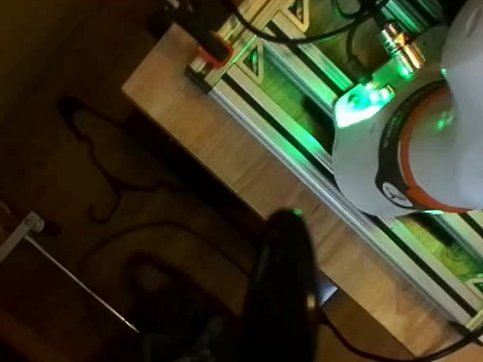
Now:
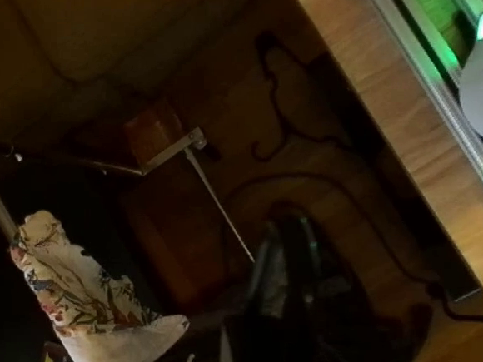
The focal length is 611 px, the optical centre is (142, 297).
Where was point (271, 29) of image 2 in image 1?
[70, 93]
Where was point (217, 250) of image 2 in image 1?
[86, 322]
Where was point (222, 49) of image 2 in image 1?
[26, 122]
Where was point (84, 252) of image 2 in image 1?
out of view
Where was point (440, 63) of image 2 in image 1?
[304, 149]
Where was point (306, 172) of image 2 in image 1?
[147, 222]
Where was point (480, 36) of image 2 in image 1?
[341, 124]
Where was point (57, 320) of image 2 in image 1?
out of view
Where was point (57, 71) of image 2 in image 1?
out of view
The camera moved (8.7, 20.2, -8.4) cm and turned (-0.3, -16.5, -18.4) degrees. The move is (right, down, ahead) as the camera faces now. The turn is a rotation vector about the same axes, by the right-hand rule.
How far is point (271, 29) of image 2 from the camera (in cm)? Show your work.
In image 1: (70, 93)
Lens distortion: small
Without the rotation = (70, 93) rotated by (0.3, 16.5, 18.4) degrees = (315, 101)
Shift in y = 101 − 29 = 72 px
Pixels from centre = 101 − 297 = -196 px
Depth = (focal length × move down − pixels from centre × move ahead) / shift = (611 × 20.2 − (-196) × (-8.4)) / 72 = (12342.2 − 1646.4) / 72 = 10695.8 / 72 = 148.6 cm
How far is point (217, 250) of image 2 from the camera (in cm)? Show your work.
In image 1: (86, 322)
Lens distortion: small
Without the rotation = (86, 322) rotated by (0.3, 16.5, 18.4) degrees = (256, 328)
Shift in y = 328 − 250 = 78 px
Pixels from centre = 328 − 297 = 31 px
Depth = (focal length × move down − pixels from centre × move ahead) / shift = (611 × 20.2 − 31 × (-8.4)) / 78 = (12342.2 − (-260.4)) / 78 = 12602.6 / 78 = 161.6 cm
